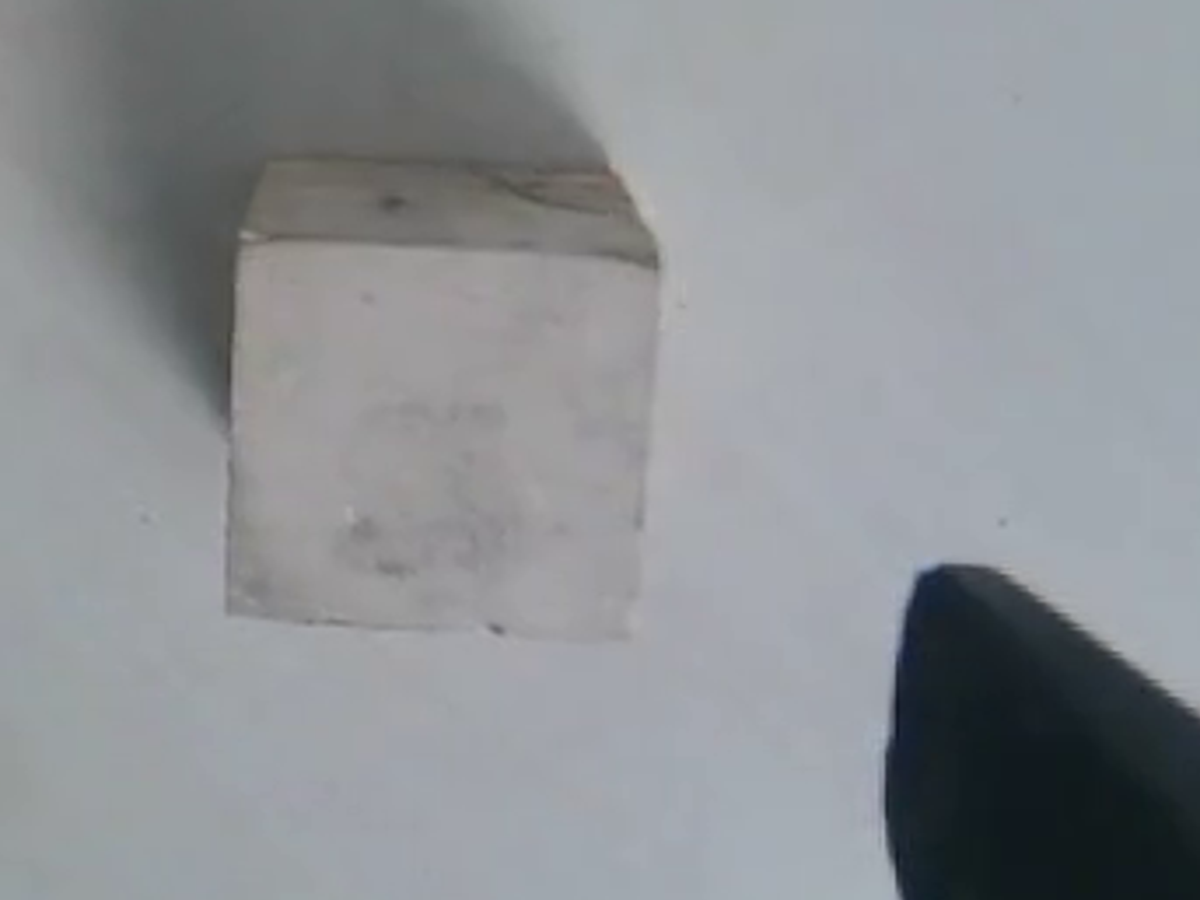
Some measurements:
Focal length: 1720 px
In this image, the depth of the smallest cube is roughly 15.9 cm.
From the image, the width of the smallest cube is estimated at 3.8 cm.
